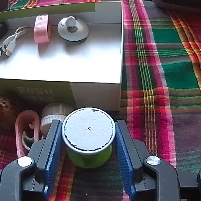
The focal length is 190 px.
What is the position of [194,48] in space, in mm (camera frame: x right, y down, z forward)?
(118, -61, 207)

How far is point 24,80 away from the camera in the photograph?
0.470 feet

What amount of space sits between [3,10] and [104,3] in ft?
0.735

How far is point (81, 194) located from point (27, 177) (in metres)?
0.062

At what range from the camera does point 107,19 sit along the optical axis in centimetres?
24.3

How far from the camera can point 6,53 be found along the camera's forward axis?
0.714ft

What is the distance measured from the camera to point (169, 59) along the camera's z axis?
0.198 m

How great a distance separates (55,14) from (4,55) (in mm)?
93

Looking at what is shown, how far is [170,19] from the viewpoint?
25.3 centimetres

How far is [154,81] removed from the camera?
0.590 ft

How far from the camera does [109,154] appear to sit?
136mm

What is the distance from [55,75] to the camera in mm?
195

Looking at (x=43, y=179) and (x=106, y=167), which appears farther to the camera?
(x=106, y=167)

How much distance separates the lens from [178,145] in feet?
0.458

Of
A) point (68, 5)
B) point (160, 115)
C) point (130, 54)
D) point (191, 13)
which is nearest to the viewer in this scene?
point (160, 115)

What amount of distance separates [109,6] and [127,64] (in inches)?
3.56

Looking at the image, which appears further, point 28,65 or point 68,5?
point 68,5

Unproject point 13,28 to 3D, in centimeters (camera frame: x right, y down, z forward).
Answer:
(-14.2, -11.5, 26.6)

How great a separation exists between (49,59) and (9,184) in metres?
0.173

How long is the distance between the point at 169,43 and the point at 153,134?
127mm

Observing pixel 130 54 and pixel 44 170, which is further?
pixel 130 54

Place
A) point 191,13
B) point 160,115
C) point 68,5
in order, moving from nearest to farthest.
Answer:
point 160,115 → point 68,5 → point 191,13

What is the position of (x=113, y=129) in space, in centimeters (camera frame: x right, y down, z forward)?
(0.8, 1.8, 11.8)
